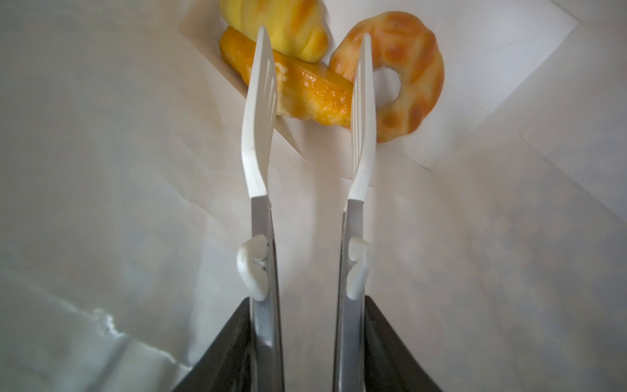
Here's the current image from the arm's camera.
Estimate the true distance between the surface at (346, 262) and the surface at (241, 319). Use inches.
1.7
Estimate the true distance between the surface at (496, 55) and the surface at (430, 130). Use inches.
3.2
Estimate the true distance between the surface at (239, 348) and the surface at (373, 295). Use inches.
7.3
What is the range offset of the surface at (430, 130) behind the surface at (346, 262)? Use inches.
6.6
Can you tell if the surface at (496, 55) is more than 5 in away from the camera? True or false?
true
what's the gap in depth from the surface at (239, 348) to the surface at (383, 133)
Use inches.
5.3
